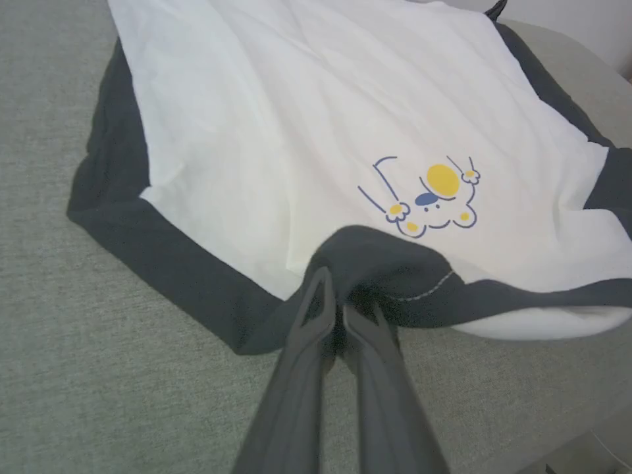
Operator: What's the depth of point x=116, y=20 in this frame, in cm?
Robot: Maybe 22.8 centimetres.
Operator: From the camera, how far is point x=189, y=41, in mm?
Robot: Depth: 220 millimetres.
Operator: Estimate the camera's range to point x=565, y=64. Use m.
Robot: Close to 0.356 metres.
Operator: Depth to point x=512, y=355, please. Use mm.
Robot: About 172 millimetres from the camera.
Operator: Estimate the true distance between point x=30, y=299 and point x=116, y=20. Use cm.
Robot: Close to 19.9 centimetres.
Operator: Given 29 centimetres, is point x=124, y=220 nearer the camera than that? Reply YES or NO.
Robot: YES
